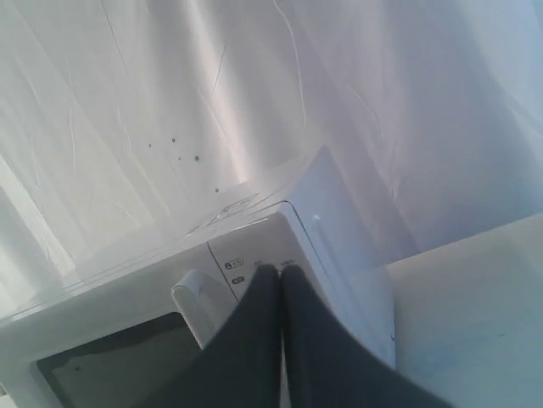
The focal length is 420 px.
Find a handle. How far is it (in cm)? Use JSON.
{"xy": [195, 310], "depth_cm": 38.1}
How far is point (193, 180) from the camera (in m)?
0.87
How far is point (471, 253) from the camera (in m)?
0.70
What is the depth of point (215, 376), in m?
0.07
